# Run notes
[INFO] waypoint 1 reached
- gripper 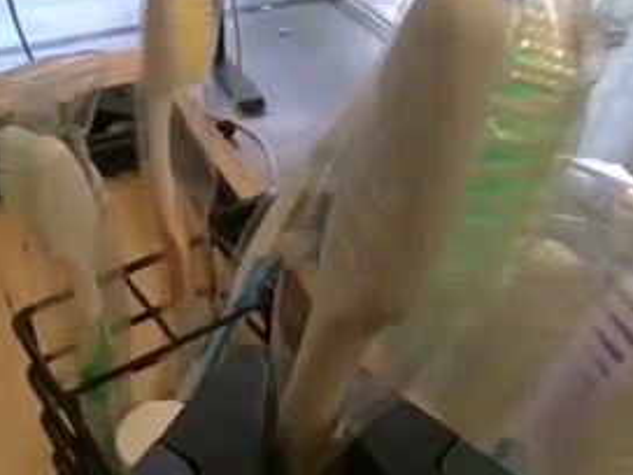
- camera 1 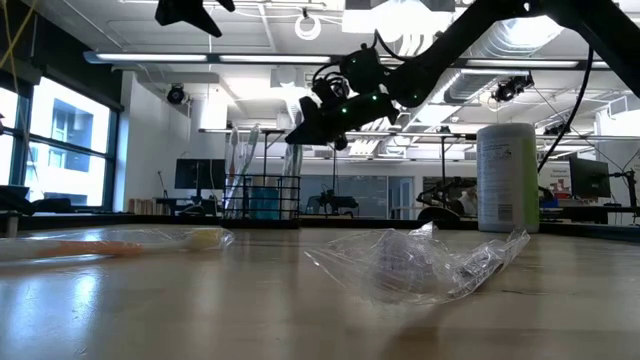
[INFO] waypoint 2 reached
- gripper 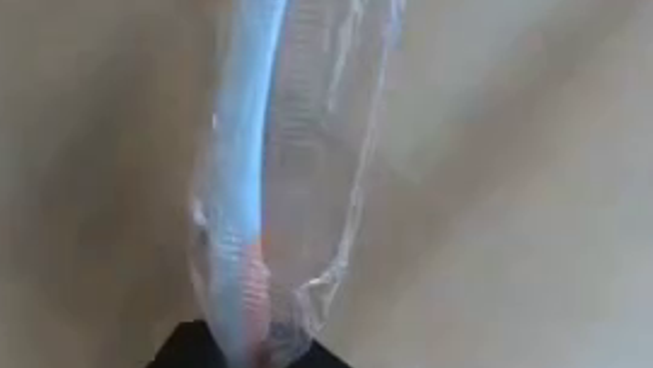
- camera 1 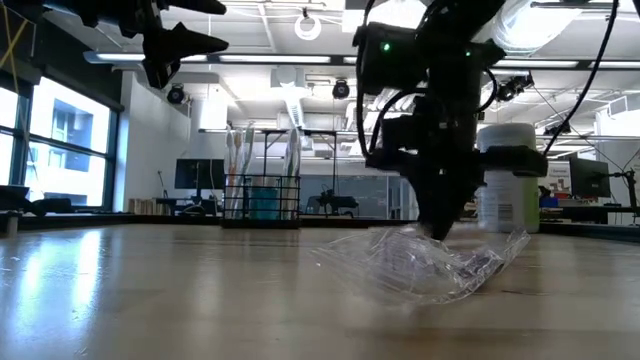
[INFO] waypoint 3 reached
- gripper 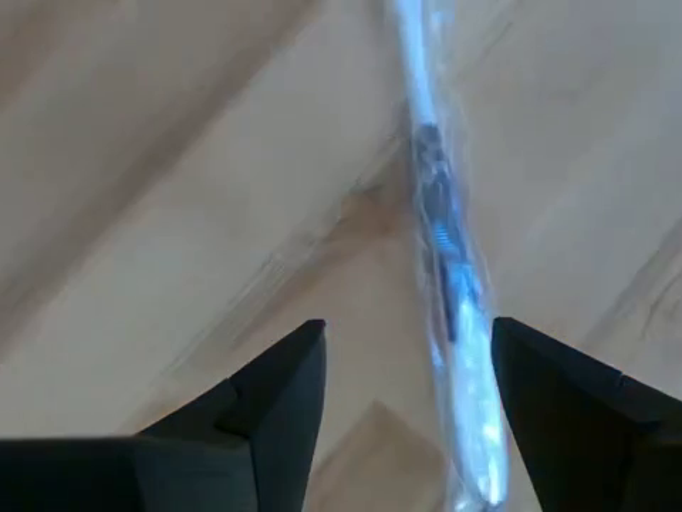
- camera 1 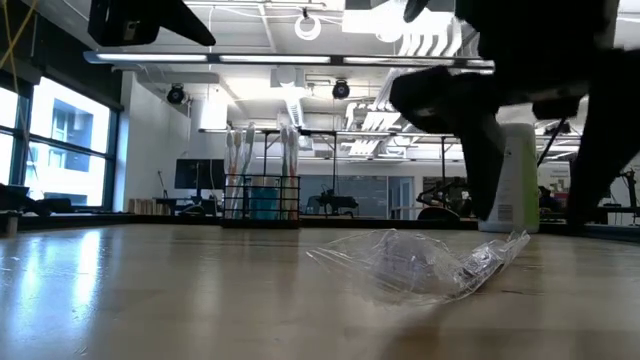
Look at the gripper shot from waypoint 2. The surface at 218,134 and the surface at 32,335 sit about 4.0 cm from each other.
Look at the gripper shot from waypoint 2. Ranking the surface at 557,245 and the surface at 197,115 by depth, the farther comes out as the surface at 557,245.
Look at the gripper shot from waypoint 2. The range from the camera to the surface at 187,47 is 10.6 cm.
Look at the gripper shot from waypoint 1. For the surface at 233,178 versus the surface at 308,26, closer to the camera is the surface at 233,178.
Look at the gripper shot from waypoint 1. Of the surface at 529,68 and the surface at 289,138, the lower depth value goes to the surface at 529,68.
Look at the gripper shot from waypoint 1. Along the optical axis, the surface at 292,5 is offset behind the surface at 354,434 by 296.7 cm.
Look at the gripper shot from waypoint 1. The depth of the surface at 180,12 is 18.6 cm.
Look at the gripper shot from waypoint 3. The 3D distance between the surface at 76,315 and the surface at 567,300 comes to 14.6 cm.
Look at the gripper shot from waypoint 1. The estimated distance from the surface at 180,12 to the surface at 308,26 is 281.5 cm.
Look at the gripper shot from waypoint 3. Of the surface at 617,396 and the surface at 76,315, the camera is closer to the surface at 617,396.
